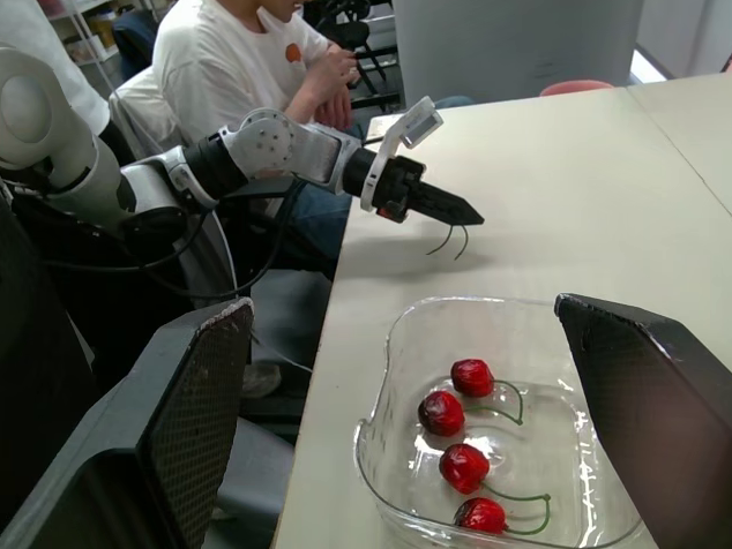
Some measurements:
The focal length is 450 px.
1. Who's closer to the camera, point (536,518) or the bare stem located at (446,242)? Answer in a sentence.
Looking at point (536,518) and the bare stem located at (446,242), what sits nearer the lens is point (536,518).
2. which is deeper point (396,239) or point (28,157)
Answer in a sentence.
Of point (396,239) and point (28,157), the one farther from the camera is point (396,239).
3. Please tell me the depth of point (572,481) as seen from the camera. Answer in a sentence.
From the viewpoint of this photo, point (572,481) is 28.5 cm away.
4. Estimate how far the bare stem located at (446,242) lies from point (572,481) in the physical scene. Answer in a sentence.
The bare stem located at (446,242) lies at a distance from point (572,481) of about 26.4 cm.
